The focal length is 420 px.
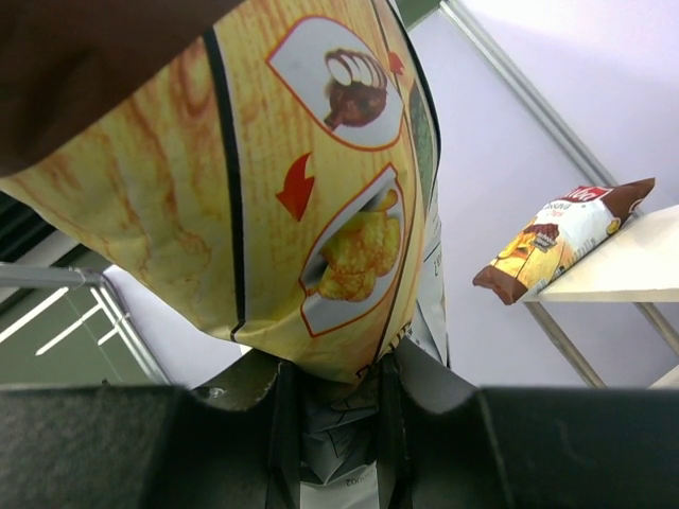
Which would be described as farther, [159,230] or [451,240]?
[451,240]

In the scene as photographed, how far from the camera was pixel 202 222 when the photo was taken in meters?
0.068

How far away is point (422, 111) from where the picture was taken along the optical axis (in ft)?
0.315

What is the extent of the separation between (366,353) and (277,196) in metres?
0.043

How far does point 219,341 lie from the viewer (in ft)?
3.032

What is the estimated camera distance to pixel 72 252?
7.692 feet

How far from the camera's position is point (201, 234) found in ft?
0.229

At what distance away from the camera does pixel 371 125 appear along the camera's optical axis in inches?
2.99

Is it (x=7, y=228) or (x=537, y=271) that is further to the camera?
(x=7, y=228)

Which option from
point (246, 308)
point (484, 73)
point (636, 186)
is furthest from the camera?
point (484, 73)

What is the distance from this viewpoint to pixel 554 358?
859 mm

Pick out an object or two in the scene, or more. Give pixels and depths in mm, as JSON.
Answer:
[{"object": "pinched bag", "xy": [265, 191], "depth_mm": 69}]

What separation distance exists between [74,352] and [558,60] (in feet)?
10.281

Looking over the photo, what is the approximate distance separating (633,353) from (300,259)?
100.2 centimetres

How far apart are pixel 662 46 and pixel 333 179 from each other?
0.746m

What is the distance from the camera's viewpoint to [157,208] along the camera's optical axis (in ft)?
0.214

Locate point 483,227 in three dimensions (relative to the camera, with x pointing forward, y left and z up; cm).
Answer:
(89.3, -30.0, 6.8)

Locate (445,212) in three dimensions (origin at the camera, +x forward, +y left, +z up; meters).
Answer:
(0.904, -0.220, 0.101)
